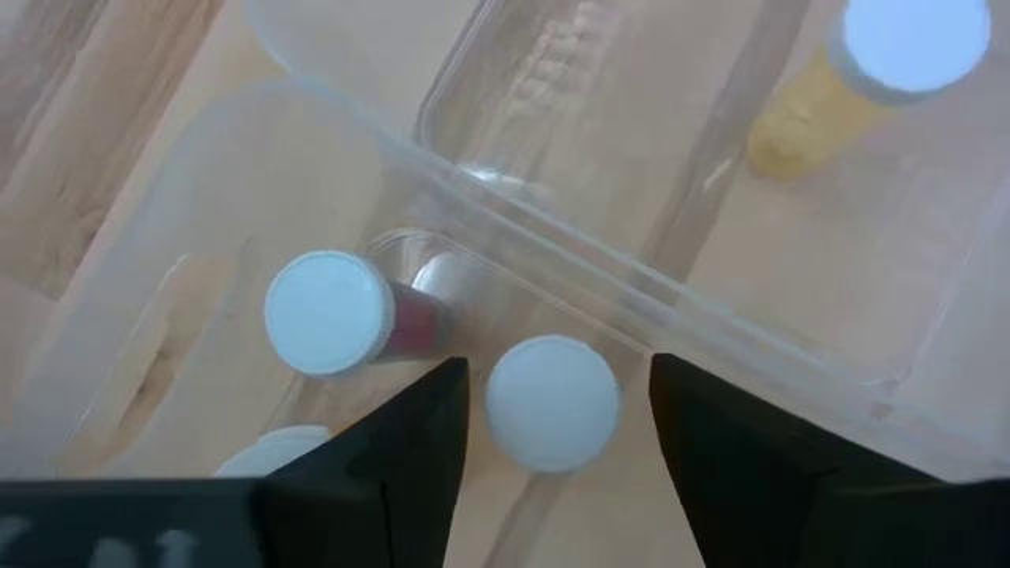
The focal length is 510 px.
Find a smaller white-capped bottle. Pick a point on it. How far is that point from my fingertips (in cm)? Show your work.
Where the fingertips would meet: at (556, 378), depth ≈ 11.0 cm
Smaller white-capped bottle: at (553, 385), depth ≈ 9.9 cm
Ahead = object depth - fingertip depth = 9.9 - 11.0 = -1.1 cm
Right of the fingertips ≈ -0.2 cm
Down from the fingertips ≈ 0.0 cm
Straight-line distance = √(ahead² + right² + down²) = √((-1.1)² + (-0.2)² + 0.0²) = 1.1 cm
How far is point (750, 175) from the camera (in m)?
0.166
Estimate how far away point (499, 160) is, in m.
0.175
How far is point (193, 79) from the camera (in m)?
0.189
